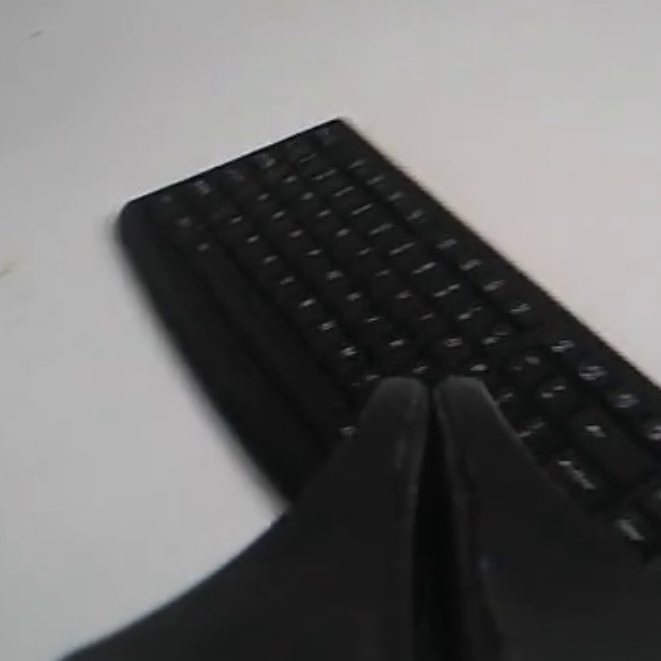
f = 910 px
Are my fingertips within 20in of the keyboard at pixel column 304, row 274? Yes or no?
yes
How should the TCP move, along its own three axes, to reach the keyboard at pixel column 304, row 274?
2.0in to the left, 3.6in down, 11.5in forward
